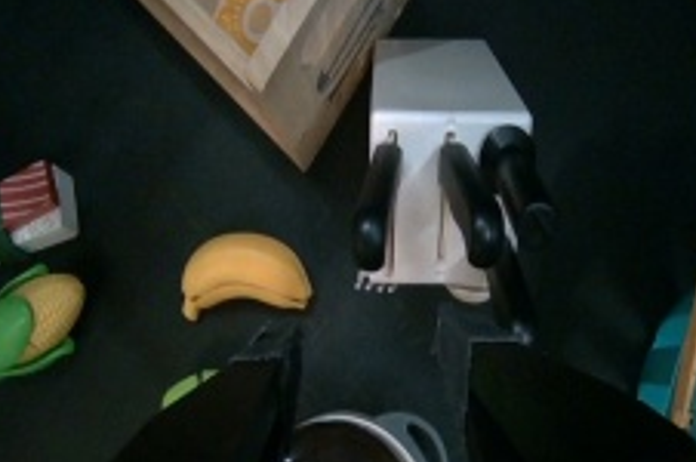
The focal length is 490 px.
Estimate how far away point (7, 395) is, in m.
0.355
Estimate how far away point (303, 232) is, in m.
0.340
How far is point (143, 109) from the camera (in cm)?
35.8
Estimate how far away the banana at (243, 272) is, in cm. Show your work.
Real span ≈ 8.3 cm
Edges: (182, 280), (304, 266)
Span in pixels = √((304 - 182)² + (280 - 266)²) = 123 px
Depth = focal length · real span / span in pixels = 490 · 8.3 / 123 = 33.1 cm
